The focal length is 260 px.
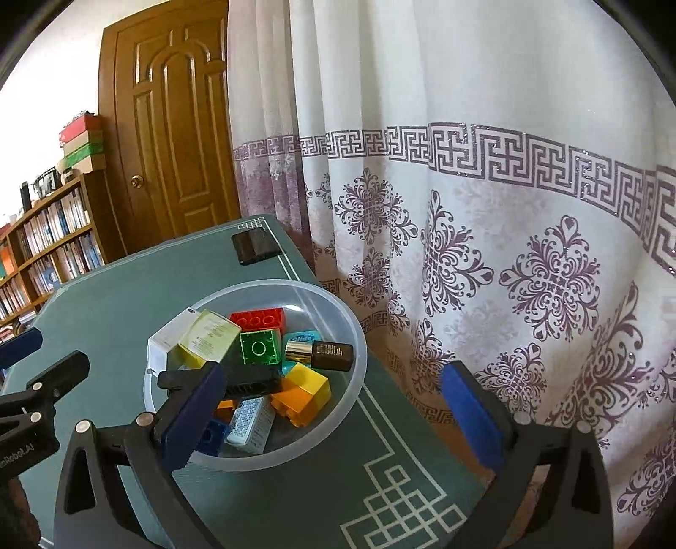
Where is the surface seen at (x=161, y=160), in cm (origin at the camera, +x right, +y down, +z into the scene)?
(-91.1, -68.2, 103.6)

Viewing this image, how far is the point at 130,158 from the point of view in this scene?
3.092 ft

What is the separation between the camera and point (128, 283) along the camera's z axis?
0.443m

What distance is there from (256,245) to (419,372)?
14.91 inches

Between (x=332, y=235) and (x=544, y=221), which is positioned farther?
(x=332, y=235)

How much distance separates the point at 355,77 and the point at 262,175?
15.50 inches

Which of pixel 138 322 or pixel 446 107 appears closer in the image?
pixel 446 107

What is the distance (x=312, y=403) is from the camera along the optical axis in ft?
0.634

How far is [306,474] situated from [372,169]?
1.495 feet

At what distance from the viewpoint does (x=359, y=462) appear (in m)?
0.168

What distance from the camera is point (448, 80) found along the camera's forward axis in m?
0.160

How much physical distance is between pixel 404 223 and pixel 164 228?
1378 mm

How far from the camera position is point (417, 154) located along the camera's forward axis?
28.7cm

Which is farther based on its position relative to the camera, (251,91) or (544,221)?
(251,91)

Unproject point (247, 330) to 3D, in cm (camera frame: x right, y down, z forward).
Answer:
(-9.1, 4.4, 26.6)

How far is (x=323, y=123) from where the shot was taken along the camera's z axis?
1.729ft

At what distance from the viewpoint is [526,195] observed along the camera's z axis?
17.5cm

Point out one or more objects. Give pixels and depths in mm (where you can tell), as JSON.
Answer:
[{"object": "blue brick", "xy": [209, 437]}, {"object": "yellow brick", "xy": [311, 382], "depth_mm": 200}, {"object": "patterned curtain", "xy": [486, 254], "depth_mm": 220}, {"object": "pale blue packet", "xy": [249, 425], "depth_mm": 174}, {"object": "orange brick", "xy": [292, 401], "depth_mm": 188}]
